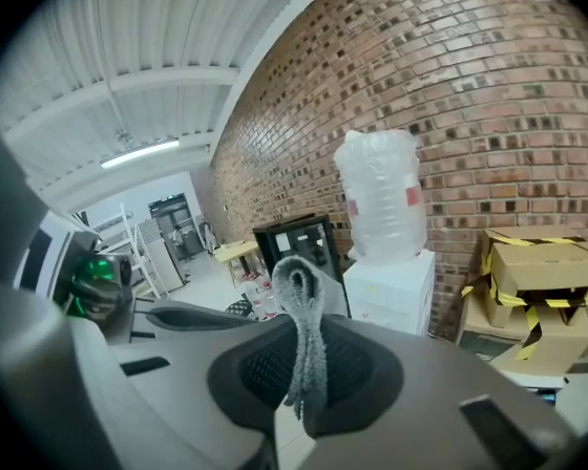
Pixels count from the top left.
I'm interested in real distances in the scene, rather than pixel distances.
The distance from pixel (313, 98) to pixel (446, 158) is 31.4 inches.
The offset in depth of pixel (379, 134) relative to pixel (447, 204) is -4.5 inches.
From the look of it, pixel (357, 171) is 18.0 inches from the camera.
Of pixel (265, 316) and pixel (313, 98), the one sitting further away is pixel (265, 316).
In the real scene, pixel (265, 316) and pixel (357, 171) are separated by 63.8 inches, point to point.
